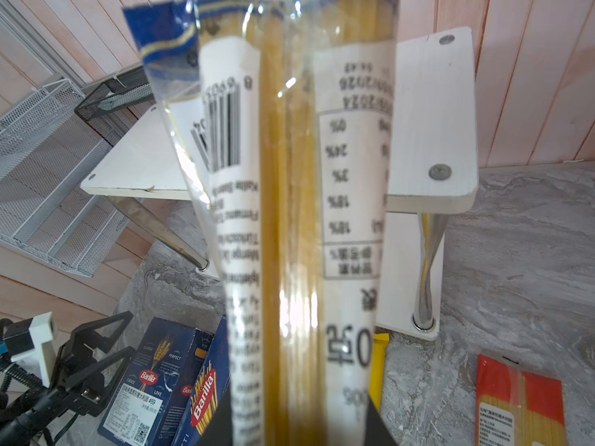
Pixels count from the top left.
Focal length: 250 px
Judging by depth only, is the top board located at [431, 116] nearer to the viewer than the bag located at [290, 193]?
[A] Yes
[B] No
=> [B] No
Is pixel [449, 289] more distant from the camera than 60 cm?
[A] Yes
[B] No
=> [B] No
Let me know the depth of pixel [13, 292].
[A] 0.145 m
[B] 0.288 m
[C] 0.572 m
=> [C] 0.572 m
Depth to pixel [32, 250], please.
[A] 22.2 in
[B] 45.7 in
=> [A] 22.2 in
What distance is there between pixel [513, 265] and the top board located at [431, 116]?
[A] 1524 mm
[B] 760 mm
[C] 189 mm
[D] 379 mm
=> [D] 379 mm
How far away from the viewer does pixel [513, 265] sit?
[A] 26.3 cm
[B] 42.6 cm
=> [B] 42.6 cm
